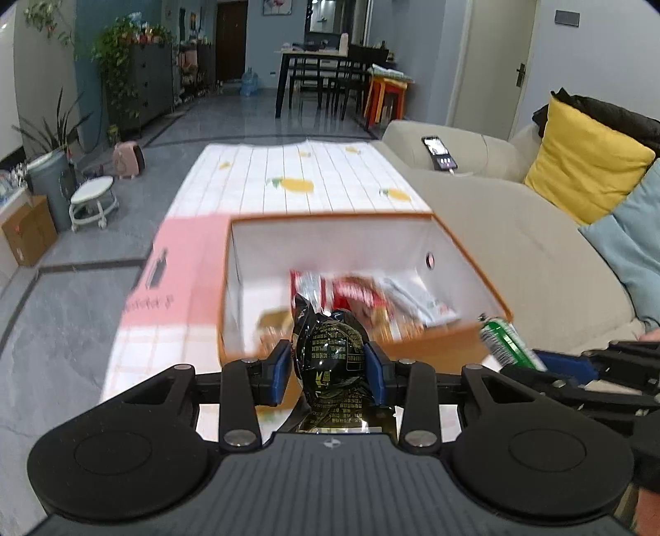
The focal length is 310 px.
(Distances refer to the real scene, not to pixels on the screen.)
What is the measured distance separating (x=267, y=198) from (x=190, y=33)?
5.318m

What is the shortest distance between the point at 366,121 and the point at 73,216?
249.1cm

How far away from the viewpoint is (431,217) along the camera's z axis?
17.07 inches

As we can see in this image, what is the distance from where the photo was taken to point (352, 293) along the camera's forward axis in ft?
1.177

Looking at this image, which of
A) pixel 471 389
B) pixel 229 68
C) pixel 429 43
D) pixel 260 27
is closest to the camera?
pixel 471 389

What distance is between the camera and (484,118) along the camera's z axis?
2285mm

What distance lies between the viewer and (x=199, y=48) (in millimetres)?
3825

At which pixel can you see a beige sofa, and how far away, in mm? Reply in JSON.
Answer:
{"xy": [516, 231], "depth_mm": 663}

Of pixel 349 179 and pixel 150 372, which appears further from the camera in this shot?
pixel 349 179

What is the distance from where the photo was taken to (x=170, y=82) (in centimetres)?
279.1

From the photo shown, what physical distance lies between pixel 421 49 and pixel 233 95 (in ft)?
9.903

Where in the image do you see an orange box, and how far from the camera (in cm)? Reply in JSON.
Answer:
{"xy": [330, 218], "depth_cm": 40.4}

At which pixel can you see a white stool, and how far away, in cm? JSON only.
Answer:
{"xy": [93, 189], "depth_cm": 113.2}

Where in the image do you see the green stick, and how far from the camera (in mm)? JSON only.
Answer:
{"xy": [507, 342], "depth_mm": 163}

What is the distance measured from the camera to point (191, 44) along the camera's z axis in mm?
3656

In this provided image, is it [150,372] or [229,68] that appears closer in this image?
[150,372]

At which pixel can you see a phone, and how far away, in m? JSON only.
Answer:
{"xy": [439, 153], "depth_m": 0.940}

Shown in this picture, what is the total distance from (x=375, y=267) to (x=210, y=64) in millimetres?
5635

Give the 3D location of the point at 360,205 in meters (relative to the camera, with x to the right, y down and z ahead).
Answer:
(0.063, -0.152, 0.660)

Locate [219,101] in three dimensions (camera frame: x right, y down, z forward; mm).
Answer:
(-1574, -2450, 3619)

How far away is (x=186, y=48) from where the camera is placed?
3575 mm

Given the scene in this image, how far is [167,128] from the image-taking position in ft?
8.439
